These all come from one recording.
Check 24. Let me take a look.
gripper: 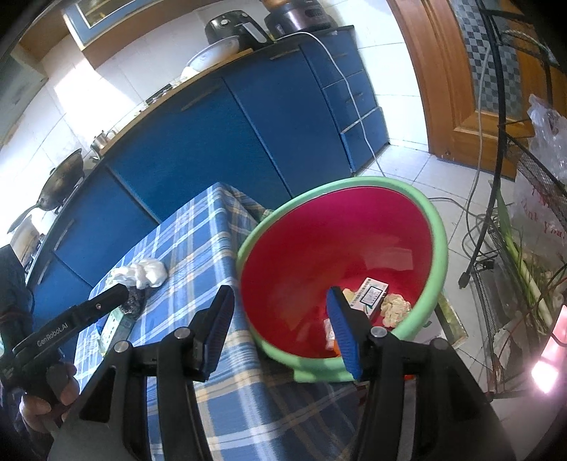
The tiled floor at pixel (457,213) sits 68.2 cm from the camera.
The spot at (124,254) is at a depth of 61.8 cm.
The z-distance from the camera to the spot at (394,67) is 74.1 cm.
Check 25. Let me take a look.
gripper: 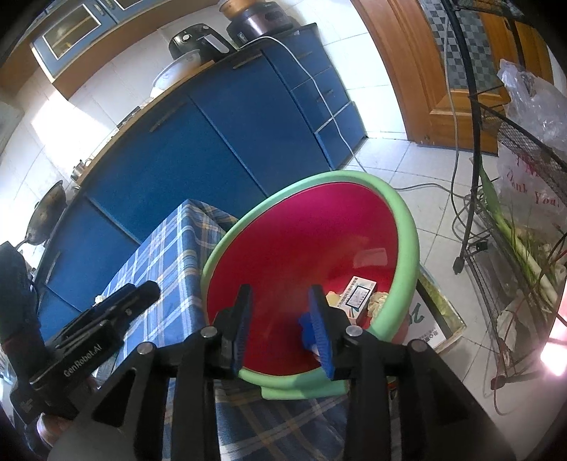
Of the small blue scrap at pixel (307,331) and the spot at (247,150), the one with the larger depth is the spot at (247,150).
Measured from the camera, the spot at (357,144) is 116.4 cm away.
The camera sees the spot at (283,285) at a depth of 36.5 cm.
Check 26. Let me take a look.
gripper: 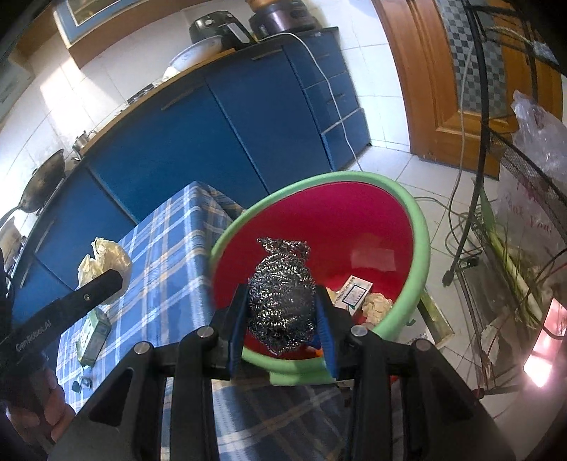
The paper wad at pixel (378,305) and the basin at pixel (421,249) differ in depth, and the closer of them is the basin.
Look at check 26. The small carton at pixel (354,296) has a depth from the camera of 37.0 cm.
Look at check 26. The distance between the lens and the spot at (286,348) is 10.7 cm.
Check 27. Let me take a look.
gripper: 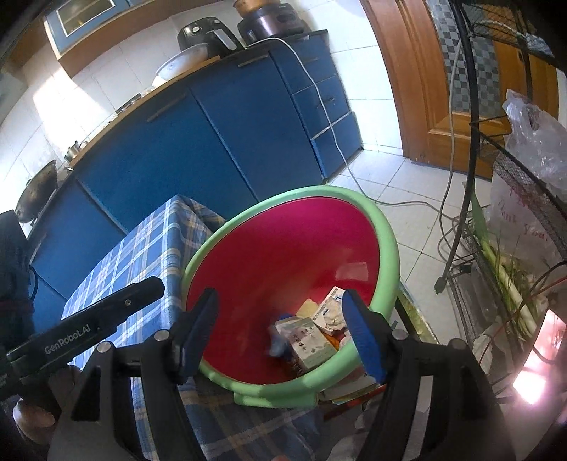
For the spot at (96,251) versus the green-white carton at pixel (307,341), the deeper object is the spot at (96,251).
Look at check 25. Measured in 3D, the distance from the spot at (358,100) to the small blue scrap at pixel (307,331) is 121.3 cm.
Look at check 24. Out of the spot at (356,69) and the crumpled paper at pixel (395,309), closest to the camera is the crumpled paper at pixel (395,309).
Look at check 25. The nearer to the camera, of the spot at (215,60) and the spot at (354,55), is the spot at (215,60).
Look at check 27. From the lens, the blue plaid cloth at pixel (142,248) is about 32.1 cm away.
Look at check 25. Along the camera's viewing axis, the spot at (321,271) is 38.6 cm out.
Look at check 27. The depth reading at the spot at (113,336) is 20.5 cm.
